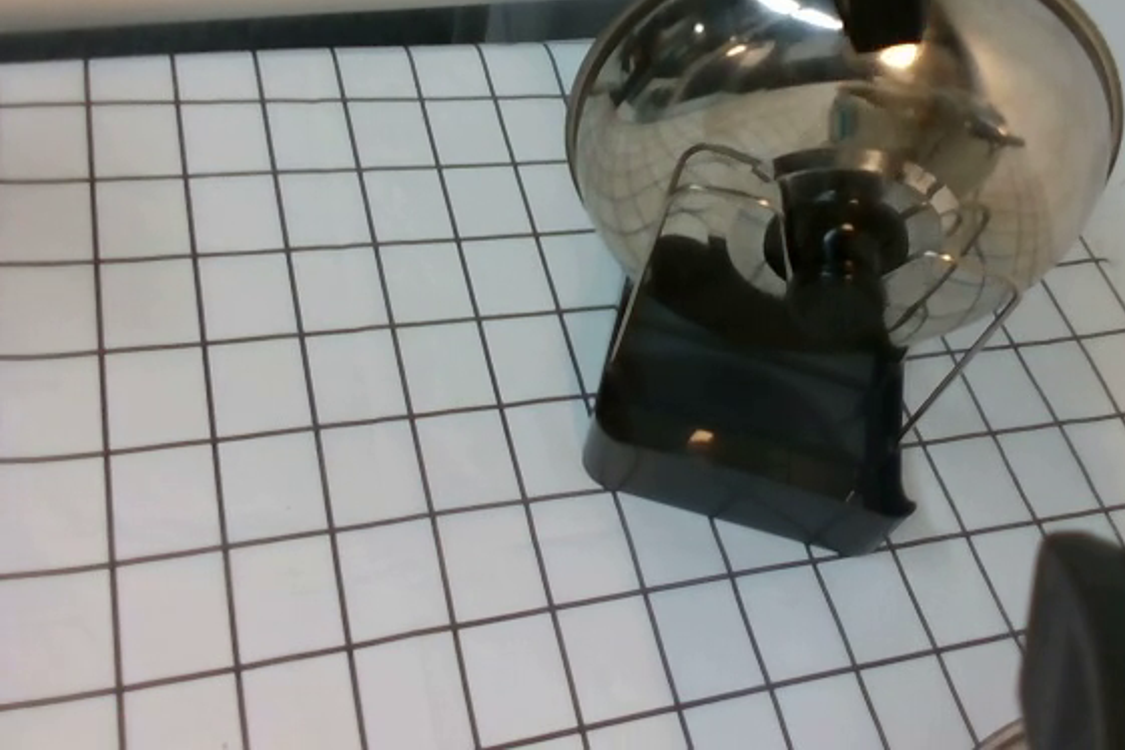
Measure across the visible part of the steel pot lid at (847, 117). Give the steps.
Actual span ≈ 19.1 cm
Edges: (591, 52), (1104, 184)
Span in pixels = √((1104 - 591)² + (184 - 52)²) = 530 px
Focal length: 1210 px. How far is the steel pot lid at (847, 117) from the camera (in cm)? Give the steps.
Distance = focal length × actual span / span in pixels = 1210 × 19.1 / 530 = 43.6 cm
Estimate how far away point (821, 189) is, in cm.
42.6
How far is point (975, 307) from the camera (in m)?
0.475
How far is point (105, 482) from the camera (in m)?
0.484
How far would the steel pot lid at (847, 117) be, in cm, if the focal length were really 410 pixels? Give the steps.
Distance = focal length × actual span / span in pixels = 410 × 19.1 / 530 = 14.8 cm
